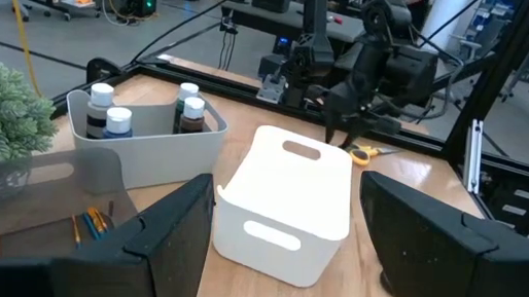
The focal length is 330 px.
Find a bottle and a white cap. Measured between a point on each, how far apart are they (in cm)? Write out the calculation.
Bottle: pixel (94, 119), depth ~ 43.4 cm
White cap: pixel (119, 115), depth ~ 38.3 cm
Offset in the image plane ~ 5.5 cm
Depth offset = 43.4 - 38.3 = 5.1 cm
Distance = sqrt(offset in the image plane**2 + depth offset**2) = sqrt(5.5**2 + 5.1**2) = 7.5 cm
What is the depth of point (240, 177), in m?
0.412
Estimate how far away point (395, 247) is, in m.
0.085
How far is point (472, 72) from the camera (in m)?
0.643
